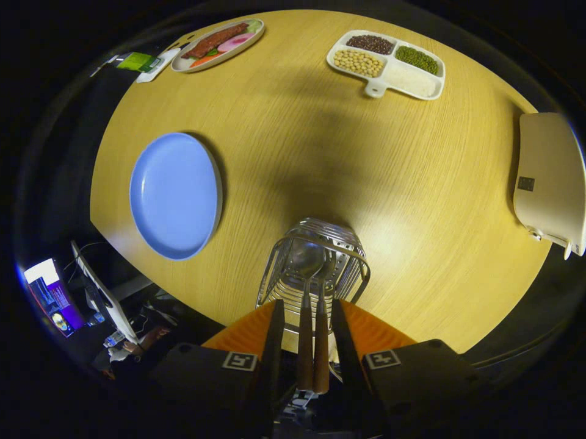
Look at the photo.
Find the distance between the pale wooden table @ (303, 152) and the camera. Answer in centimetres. 22 centimeters
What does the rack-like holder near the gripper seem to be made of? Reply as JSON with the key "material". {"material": "metal"}
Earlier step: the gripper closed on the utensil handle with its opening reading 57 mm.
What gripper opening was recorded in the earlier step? 57 mm
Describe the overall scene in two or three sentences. A gripper with orange and black fingers reaches over a light wooden table, near a metal wire holder with brown-handled utensils. A blue plate, a plate of food and a white divided tray are also on the table, with a beige object at the right edge. The surroundings are dark, with a lit screen visible at the lower left.
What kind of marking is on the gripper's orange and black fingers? Black-and-white square markers
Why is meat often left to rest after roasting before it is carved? Resting helps the meat hold on to more of its juices when it is cut.
